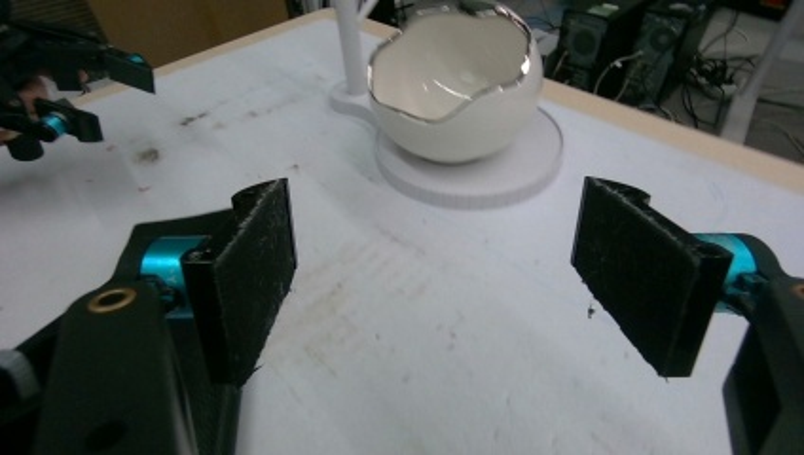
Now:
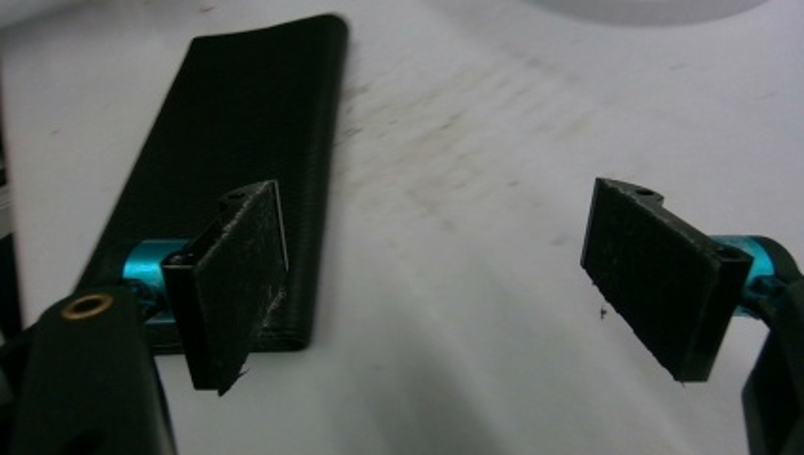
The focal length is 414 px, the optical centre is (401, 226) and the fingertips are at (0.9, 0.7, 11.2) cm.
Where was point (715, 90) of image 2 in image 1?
[507, 259]
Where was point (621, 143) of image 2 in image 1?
[449, 300]
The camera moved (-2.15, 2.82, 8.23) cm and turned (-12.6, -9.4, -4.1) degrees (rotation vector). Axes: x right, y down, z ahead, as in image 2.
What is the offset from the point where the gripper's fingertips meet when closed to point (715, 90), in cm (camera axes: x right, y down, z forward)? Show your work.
In image 1: (507, 259)
Lens distortion: small
Corrected for the turn = (507, 259) rotated by (12.6, 9.4, 4.1) degrees = (585, 177)
Disparity in x = 585 - 715 = -130 px
Pixels from centre = 585 - 401 = 184 px
Depth = (focal length * move right - pixels from centre * move ahead) / disparity = (414 * (-2.15) - 184 * 8.23) / (-130) = (-890.1 - 1514.32) / (-130) = -2404.42 / (-130) = 18.5 cm
Right of the camera: about 14.2 cm
Down from the camera: about -6.2 cm
Offset = (right, down, depth) - fingertips = (14.2, -6.2, 18.5) - (0.9, 0.7, 11.2) = (13.3, -6.9, 7.3) cm
Is that point where the fingertips would close? no
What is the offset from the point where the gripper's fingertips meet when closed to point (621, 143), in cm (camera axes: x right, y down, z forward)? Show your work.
In image 1: (449, 300)
Lens distortion: small
Corrected for the turn = (449, 300) rotated by (12.6, 9.4, 4.1) degrees = (516, 215)
Disparity in x = 516 - 621 = -105 px
Pixels from centre = 516 - 401 = 115 px
Depth = (focal length * move right - pixels from centre * move ahead) / disparity = (414 * (-2.15) - 115 * 8.23) / (-105) = (-890.1 - 946.45) / (-105) = -1836.55 / (-105) = 17.5 cm
Right of the camera = (x - centre x) * depth / focal length = (621 - 401) * 17.5 / 414 = 9.3 cm
Down from the camera = (y - centre y) * depth / focal length = (143 - 226) * 17.5 / 414 = -3.5 cm
Offset = (right, down, depth) - fingertips = (9.3, -3.5, 17.5) - (0.9, 0.7, 11.2) = (8.4, -4.2, 6.3) cm
Is that point where the fingertips would close? no
